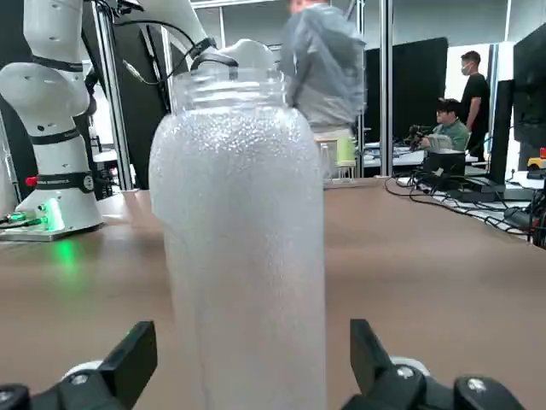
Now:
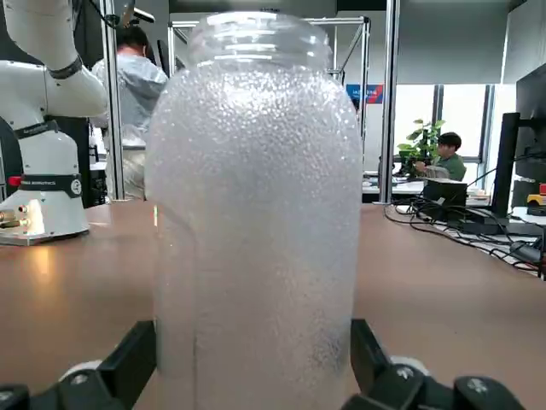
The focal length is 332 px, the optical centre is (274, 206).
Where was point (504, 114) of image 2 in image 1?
[499, 82]
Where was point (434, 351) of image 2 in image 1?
[425, 313]
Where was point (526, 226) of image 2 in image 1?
[523, 191]
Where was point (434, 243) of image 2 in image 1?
[432, 214]
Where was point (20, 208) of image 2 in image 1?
[40, 207]
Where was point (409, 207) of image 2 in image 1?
[410, 179]
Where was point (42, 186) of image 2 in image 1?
[57, 185]
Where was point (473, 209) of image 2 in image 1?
[470, 178]
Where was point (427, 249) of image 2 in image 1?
[425, 221]
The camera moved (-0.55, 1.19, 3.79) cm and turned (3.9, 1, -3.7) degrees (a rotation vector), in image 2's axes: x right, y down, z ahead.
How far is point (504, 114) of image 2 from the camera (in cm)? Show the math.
Match in image 1: (499, 82)
Lens distortion: small
Without the rotation = (499, 82) rotated by (-3.9, -1, 3.7) degrees = (493, 122)
Parallax in x = 493 - 504 = -11 px
Pixels from centre = 493 - 274 = 219 px
Depth = (focal length · move right - pixels from centre · move ahead) / parallax = (332 · (-0.55) - 219 · 3.79) / (-11) = (-182.6 - 830.01) / (-11) = -1012.61 / (-11) = 92.1 cm
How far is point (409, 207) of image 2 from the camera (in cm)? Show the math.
Match in image 1: (410, 179)
Lens distortion: small
Without the rotation = (410, 179) rotated by (-3.9, -1, 3.7) degrees = (404, 210)
Parallax in x = 404 - 409 = -5 px, too small to triangulate
Depth ≈ 127.1 cm
